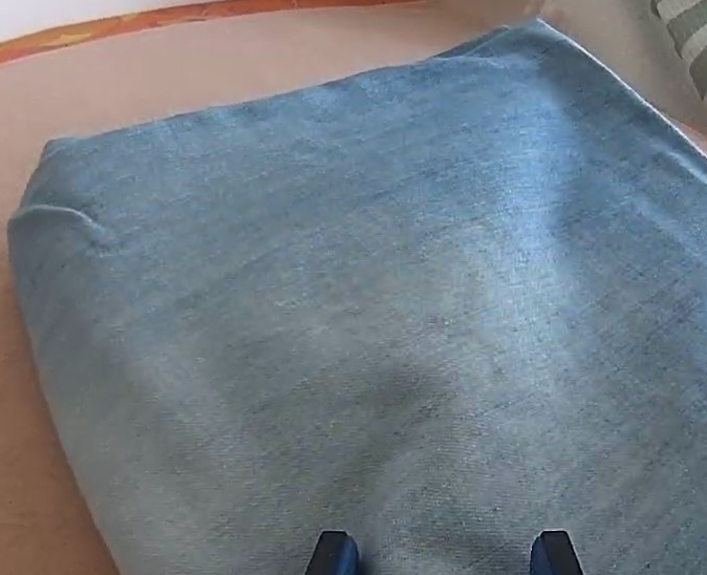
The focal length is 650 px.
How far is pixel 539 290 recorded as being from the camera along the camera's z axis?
179 mm

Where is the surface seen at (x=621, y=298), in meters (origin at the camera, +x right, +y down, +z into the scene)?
(0.079, 0.002, 0.181)

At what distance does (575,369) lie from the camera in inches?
6.31

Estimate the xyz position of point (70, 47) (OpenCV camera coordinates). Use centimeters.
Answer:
(-22.6, -19.4, 45.4)

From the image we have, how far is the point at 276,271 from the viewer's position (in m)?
0.178

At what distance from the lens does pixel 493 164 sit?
0.215 metres

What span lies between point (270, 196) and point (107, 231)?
5.2cm

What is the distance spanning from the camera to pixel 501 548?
0.120 m

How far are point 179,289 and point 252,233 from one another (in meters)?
0.028

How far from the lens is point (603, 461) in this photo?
142 millimetres

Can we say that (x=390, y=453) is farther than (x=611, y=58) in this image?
No

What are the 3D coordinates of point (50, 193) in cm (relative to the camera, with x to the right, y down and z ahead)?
(-10.3, -3.5, 20.3)

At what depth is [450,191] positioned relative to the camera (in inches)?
7.99

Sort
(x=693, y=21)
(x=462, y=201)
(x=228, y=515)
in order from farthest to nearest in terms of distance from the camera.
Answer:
(x=693, y=21) → (x=462, y=201) → (x=228, y=515)

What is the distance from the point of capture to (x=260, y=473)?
13.7cm

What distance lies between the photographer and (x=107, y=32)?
1.610ft

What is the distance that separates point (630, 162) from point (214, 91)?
260 mm

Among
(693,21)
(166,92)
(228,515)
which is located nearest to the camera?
(228,515)

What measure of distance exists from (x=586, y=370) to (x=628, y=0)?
18.61 inches

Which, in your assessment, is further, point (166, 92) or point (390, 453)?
point (166, 92)

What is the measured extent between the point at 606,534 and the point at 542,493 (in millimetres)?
18

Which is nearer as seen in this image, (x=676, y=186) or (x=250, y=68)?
(x=676, y=186)

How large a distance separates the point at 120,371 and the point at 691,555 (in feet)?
0.483
